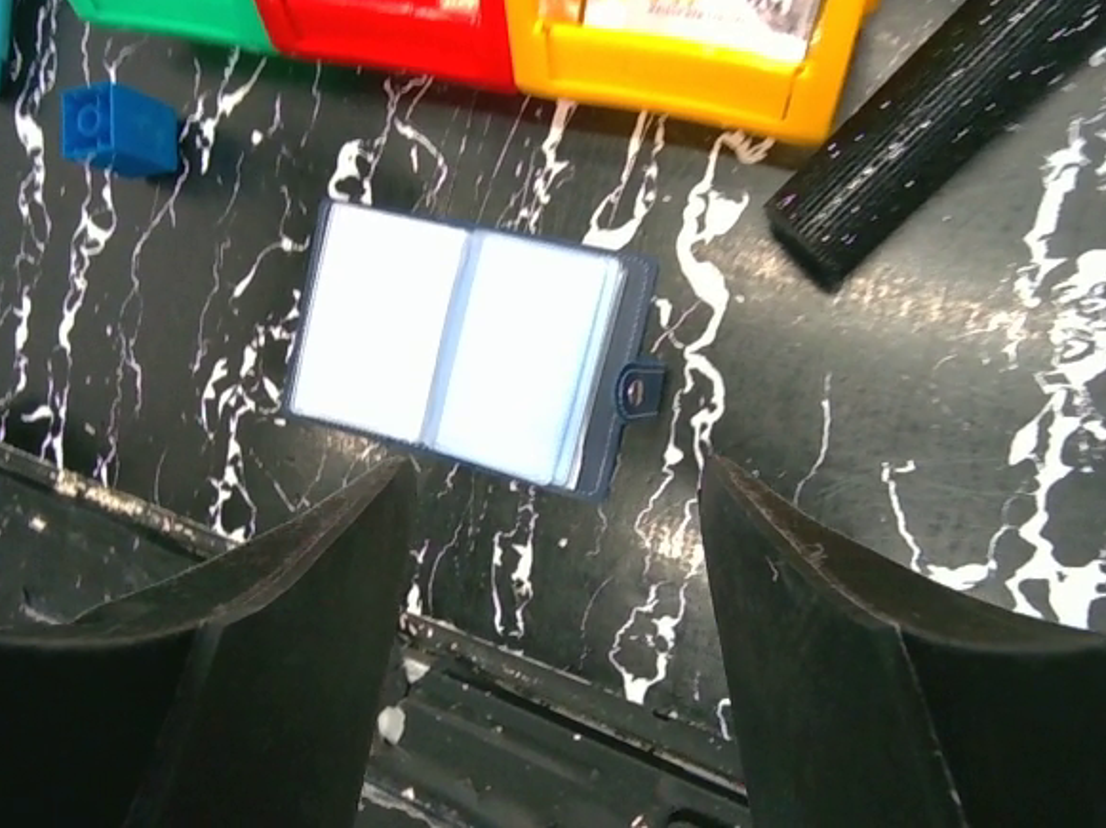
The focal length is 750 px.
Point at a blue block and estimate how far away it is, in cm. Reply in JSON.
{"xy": [118, 128], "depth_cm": 34.6}
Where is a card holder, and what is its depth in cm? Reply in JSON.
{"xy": [520, 328], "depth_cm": 31.2}
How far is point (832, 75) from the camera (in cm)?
24.0
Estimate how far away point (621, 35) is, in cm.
26.5
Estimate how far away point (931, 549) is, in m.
0.272
